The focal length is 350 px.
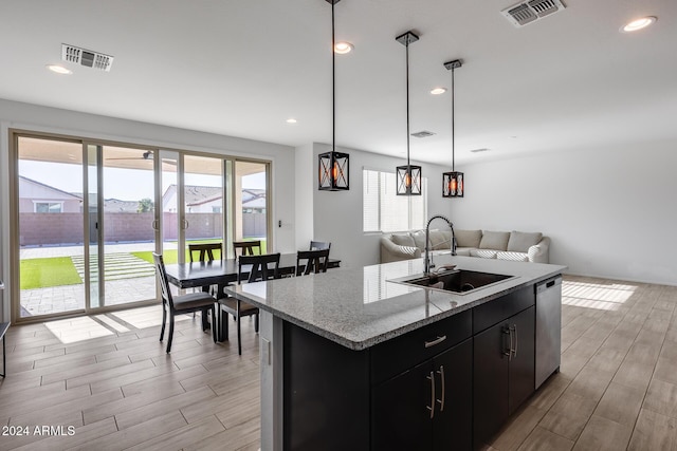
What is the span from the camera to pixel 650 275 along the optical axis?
614 centimetres

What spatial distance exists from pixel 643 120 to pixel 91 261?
760cm

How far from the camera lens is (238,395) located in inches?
96.8

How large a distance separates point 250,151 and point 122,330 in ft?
10.6

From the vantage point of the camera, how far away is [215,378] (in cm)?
269

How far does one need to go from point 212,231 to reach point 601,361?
5063 millimetres

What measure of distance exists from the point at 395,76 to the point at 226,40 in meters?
1.48

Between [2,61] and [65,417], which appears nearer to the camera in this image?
[65,417]

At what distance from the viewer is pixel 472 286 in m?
2.55

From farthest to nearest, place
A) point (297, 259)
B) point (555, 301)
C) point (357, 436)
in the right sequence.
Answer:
point (297, 259) > point (555, 301) > point (357, 436)

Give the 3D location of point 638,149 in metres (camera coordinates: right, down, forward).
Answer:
(5.38, -1.37, 6.20)

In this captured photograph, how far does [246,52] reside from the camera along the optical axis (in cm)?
269

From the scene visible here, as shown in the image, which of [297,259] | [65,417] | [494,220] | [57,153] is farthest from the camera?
[494,220]

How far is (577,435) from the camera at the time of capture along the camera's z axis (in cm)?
202

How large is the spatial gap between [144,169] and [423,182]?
19.0ft

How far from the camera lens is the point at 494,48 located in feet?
8.70

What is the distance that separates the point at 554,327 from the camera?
2.64 metres

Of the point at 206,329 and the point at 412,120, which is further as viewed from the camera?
the point at 412,120

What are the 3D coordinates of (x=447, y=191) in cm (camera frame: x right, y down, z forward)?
(109, -34, 344)

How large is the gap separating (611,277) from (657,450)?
5792 mm

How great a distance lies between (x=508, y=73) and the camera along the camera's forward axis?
312cm

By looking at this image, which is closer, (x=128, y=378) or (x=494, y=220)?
(x=128, y=378)

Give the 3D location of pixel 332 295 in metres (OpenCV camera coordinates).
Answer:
(-0.03, 0.37, 1.84)
